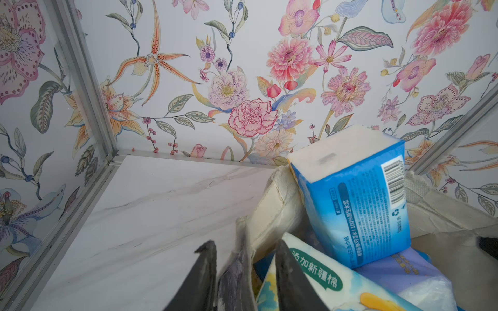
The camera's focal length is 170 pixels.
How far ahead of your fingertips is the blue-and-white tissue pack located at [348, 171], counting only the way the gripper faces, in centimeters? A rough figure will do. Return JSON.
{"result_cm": 6}
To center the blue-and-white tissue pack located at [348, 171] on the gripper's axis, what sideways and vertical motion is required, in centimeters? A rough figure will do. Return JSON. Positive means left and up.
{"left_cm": -9, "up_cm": 1}
